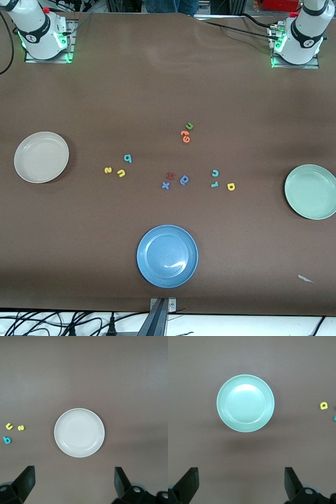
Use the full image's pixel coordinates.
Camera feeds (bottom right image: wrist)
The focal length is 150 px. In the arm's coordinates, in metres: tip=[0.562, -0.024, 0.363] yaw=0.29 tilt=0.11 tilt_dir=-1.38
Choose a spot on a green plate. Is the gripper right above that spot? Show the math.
Green plate: pixel (245, 403)
Going straight down, the gripper lands at: (249, 412)
Gap right in the image ≈ -0.012 m
Gap up in the image ≈ 0.033 m
Image right, in the arm's axes = (cos(yaw), sin(yaw)) = (cos(0.29), sin(0.29)) = (0.958, 0.286)
Image up, in the arm's axes = (-sin(yaw), cos(yaw)) = (-0.286, 0.958)
Move = gap right × image right + gap up × image up = -0.012 × (0.958, 0.286) + 0.033 × (-0.286, 0.958) = (-0.021, 0.028) m
Goal = tip + move = (0.562, -0.024) + (-0.021, 0.028) = (0.541, 0.004) m
Distance to move = √((-0.021)² + 0.028²) = 0.035 m
Lined up (within 0.02 m)? 0.035 ≥ 0.02, so no
